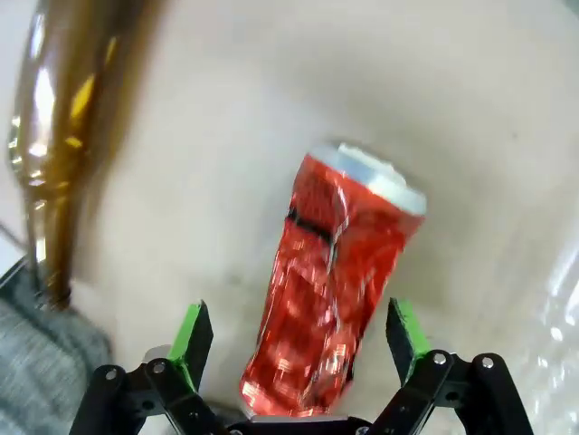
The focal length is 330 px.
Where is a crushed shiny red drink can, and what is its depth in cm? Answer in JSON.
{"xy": [330, 282], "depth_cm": 11.9}
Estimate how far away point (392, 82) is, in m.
0.134
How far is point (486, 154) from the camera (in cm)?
13.8
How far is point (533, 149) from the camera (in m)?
0.134
